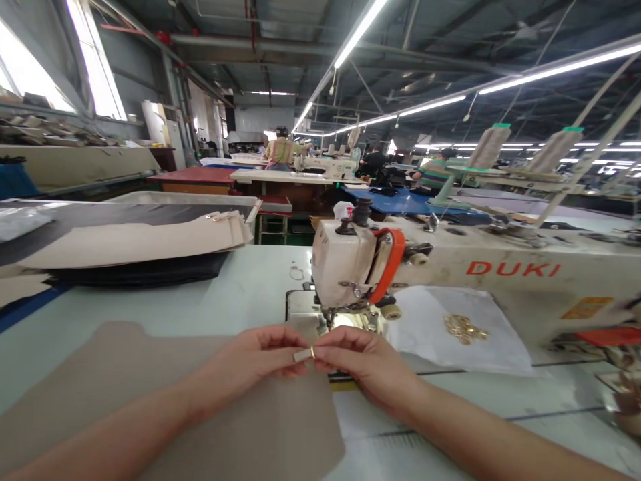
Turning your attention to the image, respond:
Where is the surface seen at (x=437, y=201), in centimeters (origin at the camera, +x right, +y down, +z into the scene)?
(78.2, -34.8, 143.8)

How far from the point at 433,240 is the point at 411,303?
24.4 cm

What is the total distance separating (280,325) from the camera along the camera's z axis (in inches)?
9.73

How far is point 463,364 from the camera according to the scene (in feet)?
0.91

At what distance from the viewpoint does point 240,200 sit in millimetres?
1568

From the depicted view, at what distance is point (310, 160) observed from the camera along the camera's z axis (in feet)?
6.49

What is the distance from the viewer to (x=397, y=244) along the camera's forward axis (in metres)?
0.17

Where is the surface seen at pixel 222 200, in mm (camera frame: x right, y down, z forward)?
(-723, -392, 1566)

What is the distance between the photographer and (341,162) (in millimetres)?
1988

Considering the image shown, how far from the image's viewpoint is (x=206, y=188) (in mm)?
1669

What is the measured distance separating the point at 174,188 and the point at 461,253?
1.97 m

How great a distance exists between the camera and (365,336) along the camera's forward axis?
0.25 meters

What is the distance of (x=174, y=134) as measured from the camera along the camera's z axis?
506.4cm

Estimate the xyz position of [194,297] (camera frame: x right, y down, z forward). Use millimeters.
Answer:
(-217, 129, 368)
